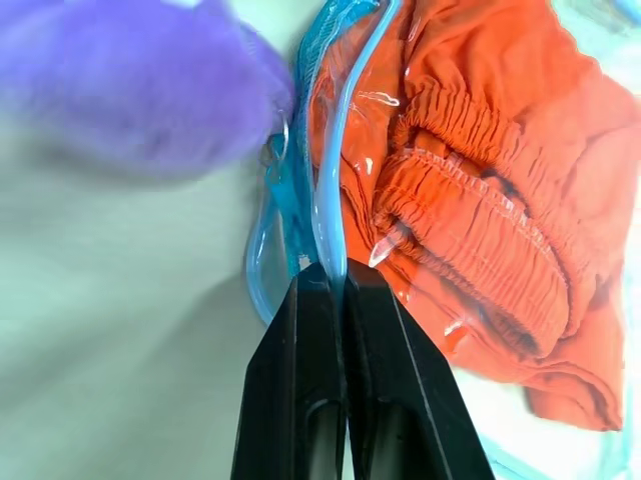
### Which has the larger depth value, the point at (469, 190) or the point at (111, 368)? Tell me briefly.
The point at (469, 190) is further away.

### Which has the larger depth value, the point at (32, 274) or the point at (385, 263)? Tell me briefly.
The point at (385, 263) is further away.

### Which has the larger depth value, the point at (27, 401) or the point at (394, 139)? Tell me briefly.
The point at (394, 139) is further away.

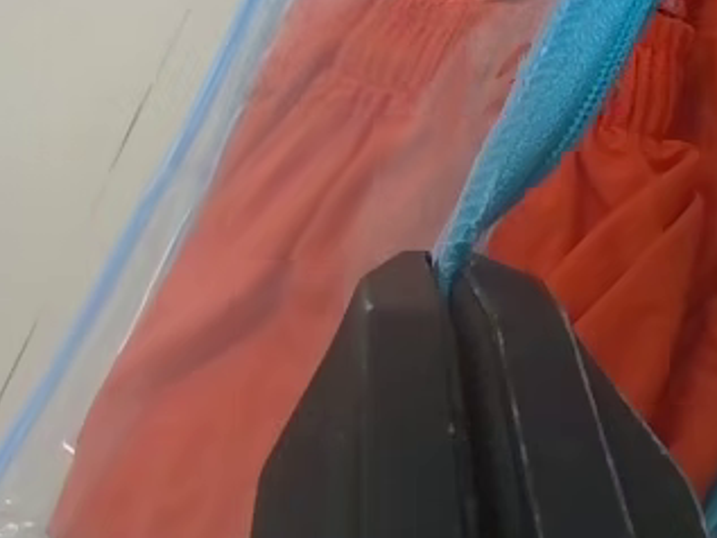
### Which has the larger depth value, the point at (451, 369) or the point at (711, 342)? Tell me briefly.
The point at (711, 342) is further away.

### Which has the larger depth value, the point at (706, 161) or the point at (591, 480)? Tell me briefly.
The point at (706, 161) is further away.

### Which has the larger depth value, the point at (442, 380) or the point at (274, 231)? Tell me briefly.
The point at (274, 231) is further away.

